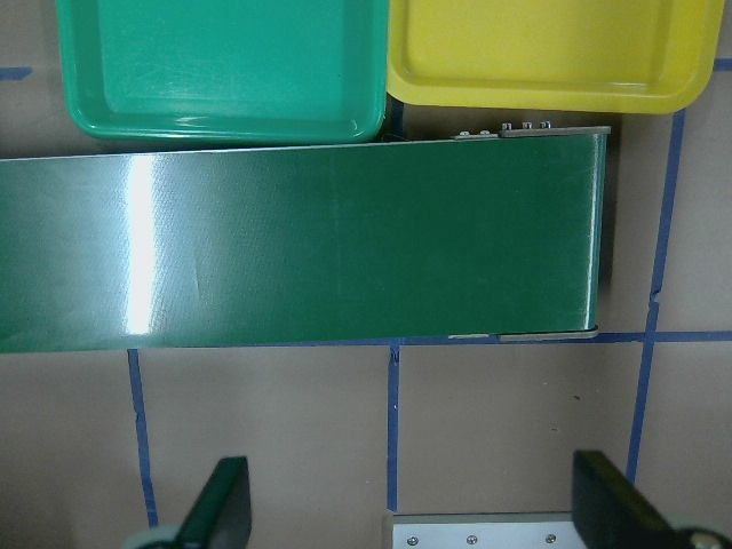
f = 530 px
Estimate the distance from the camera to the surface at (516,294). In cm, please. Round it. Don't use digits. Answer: Forty-one centimetres.
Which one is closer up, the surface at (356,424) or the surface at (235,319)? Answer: The surface at (235,319).
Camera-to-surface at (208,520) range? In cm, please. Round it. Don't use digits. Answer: Eleven centimetres.
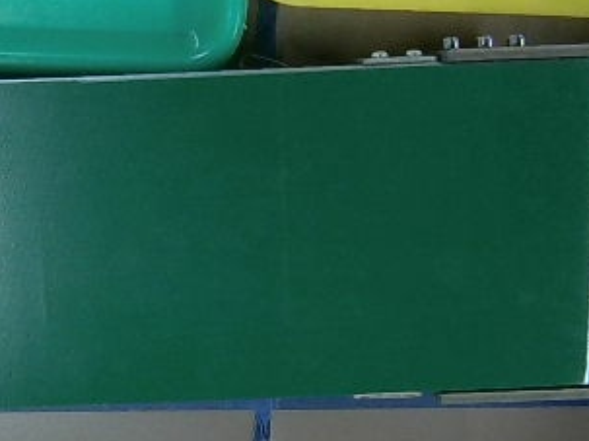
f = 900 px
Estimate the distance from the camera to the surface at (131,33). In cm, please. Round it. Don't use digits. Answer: Forty-four centimetres.
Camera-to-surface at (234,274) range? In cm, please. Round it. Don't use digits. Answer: Forty centimetres.
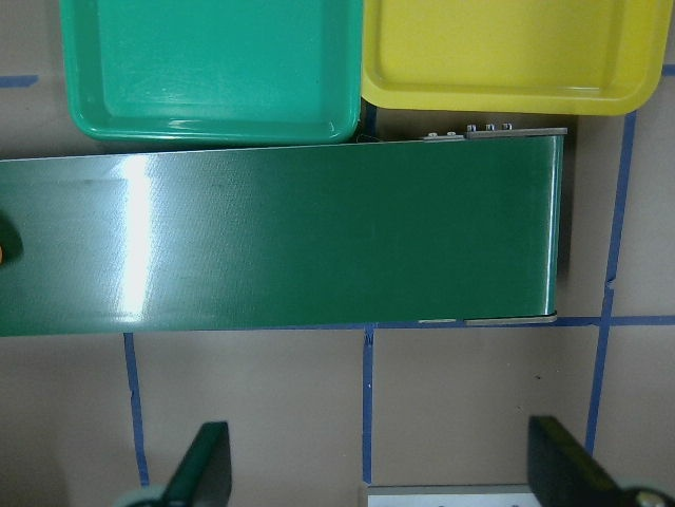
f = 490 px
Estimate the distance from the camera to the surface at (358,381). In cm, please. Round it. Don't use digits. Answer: Fifty-one centimetres.
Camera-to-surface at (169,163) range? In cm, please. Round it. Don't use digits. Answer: Thirty-nine centimetres.
